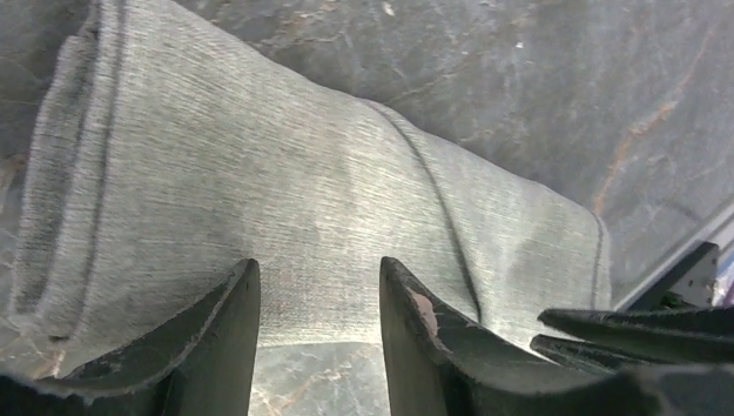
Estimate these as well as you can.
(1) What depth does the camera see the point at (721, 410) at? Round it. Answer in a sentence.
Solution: From where the picture was taken, the point at (721, 410) is about 3 centimetres away.
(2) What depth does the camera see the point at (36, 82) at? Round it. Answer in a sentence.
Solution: From where the picture was taken, the point at (36, 82) is about 12 centimetres away.
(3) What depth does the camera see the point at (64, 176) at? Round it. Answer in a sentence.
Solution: From where the picture was taken, the point at (64, 176) is about 12 centimetres away.
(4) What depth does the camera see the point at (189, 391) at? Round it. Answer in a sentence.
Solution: From where the picture was taken, the point at (189, 391) is about 7 centimetres away.
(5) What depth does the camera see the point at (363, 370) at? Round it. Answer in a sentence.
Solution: From where the picture was taken, the point at (363, 370) is about 22 centimetres away.
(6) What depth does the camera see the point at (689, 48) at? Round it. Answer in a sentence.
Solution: From where the picture was taken, the point at (689, 48) is about 35 centimetres away.
